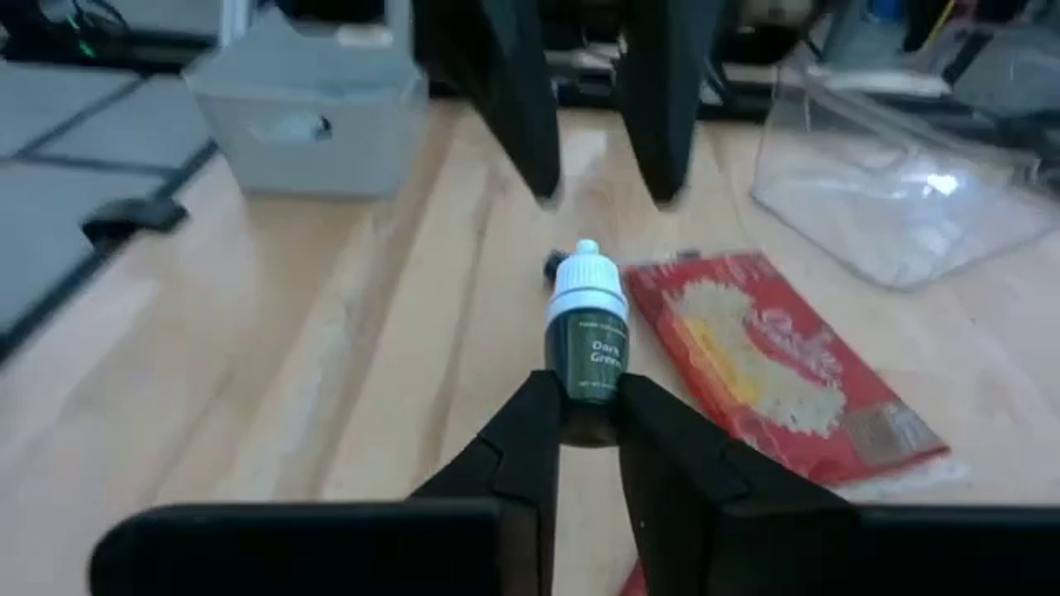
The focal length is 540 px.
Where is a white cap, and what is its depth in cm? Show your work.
Pixel: (587, 275)
Edge pixels: (555, 281), (620, 279)
Size in the image = sqrt((620 - 555)**2 + (281 - 279)**2) = 65 px
Real size ~ 1.5 cm
Distance from the camera = focal length * real size / size in the image = 540 * 1.5 / 65 = 12.5 cm
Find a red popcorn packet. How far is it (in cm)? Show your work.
Pixel: (785, 388)
Edge pixels: (665, 263), (871, 476)
Size in the image = sqrt((871 - 665)**2 + (476 - 263)**2) = 296 px
Real size ~ 15.9 cm
Distance from the camera = focal length * real size / size in the image = 540 * 15.9 / 296 = 29.0 cm
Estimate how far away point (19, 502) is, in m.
0.23
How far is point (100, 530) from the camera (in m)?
0.22
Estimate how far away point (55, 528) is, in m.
0.22
